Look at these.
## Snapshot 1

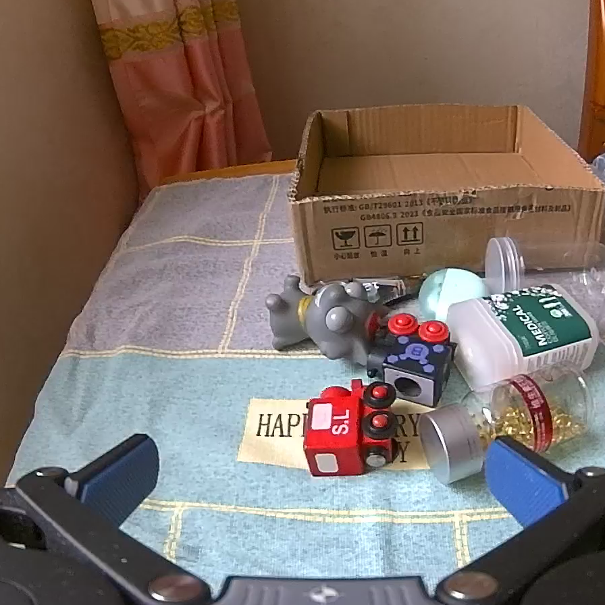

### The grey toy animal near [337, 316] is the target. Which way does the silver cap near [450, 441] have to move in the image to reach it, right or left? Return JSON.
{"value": "left"}

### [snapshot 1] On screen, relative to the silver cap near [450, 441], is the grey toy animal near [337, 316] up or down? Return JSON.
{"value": "up"}

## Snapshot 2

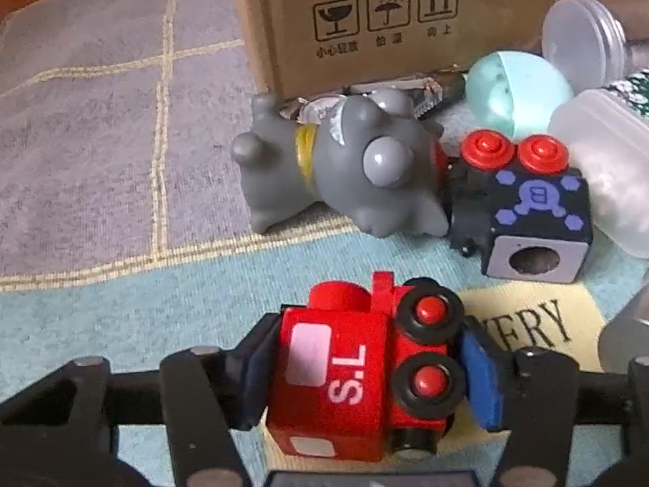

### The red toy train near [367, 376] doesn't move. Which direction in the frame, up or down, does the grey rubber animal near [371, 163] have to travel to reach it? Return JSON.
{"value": "down"}

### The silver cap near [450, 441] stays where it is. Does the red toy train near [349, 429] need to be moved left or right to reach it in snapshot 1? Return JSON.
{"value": "right"}

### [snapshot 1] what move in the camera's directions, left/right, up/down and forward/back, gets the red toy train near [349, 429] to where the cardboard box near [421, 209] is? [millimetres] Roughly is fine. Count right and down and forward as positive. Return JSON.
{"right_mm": 57, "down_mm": -138, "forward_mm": 96}

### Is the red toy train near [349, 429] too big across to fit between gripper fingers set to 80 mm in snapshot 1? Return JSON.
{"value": false}

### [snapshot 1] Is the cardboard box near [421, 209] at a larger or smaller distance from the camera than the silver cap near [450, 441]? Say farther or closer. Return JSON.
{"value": "farther"}

